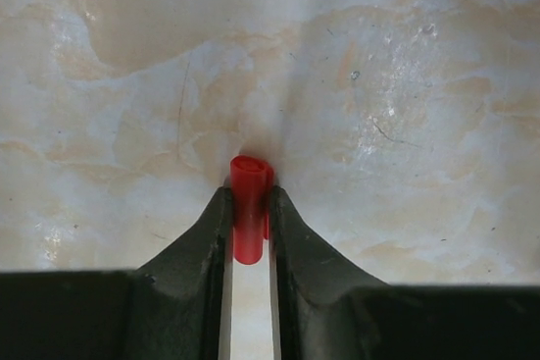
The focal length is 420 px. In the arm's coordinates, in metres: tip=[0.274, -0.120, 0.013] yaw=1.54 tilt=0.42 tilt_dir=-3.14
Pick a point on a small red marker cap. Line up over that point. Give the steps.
Small red marker cap: pixel (252, 172)
Where the gripper would land: (252, 197)
Error right in the image ≈ 0.000 m
Error up in the image ≈ 0.014 m
Image right, in the arm's axes = (cos(yaw), sin(yaw)) = (cos(1.54), sin(1.54)) = (0.031, 1.000)
Image up, in the arm's axes = (-sin(yaw), cos(yaw)) = (-1.000, 0.031)
Move = error right · image right + error up · image up = 0.000 · (0.031, 1.000) + 0.014 · (-1.000, 0.031) = (-0.014, 0.000) m
Target = tip + move = (0.274, -0.120) + (-0.014, 0.000) = (0.260, -0.120) m
Length of the move = √((-0.014)² + 0.000²) = 0.014 m
Already lined up (within 0.02 m)? 0.014 < 0.02, so yes
